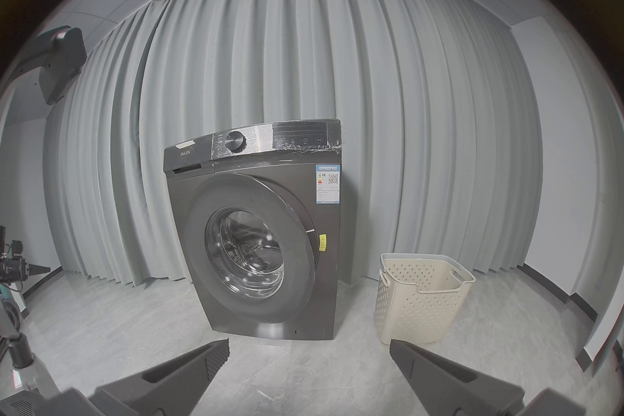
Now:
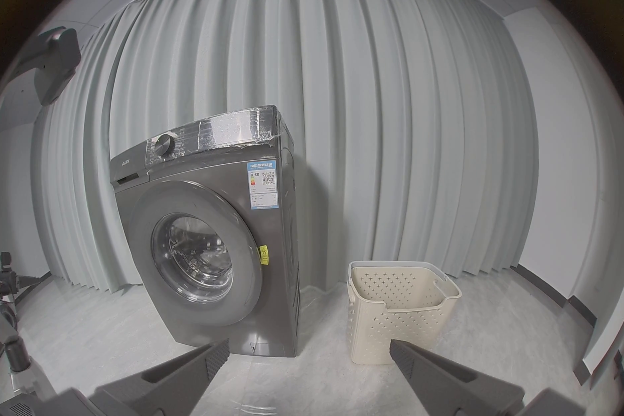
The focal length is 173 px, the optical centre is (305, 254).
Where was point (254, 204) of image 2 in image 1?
[319, 199]
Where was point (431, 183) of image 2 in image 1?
[446, 186]
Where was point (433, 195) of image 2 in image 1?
[447, 197]
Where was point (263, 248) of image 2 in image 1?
[322, 236]
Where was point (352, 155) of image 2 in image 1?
[378, 159]
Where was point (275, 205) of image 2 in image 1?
[337, 201]
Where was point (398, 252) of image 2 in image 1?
[416, 249]
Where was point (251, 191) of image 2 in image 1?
[318, 188]
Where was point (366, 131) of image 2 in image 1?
[391, 139]
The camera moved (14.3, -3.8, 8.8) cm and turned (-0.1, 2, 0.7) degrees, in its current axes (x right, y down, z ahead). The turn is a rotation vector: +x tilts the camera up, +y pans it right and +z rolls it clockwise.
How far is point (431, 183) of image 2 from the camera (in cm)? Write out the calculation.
In image 1: (446, 186)
Lens distortion: too large to triangulate
Depth by eye ≈ 81.8 cm
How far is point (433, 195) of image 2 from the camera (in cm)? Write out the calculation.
In image 1: (447, 197)
Lens distortion: too large to triangulate
Depth by eye ≈ 85.4 cm
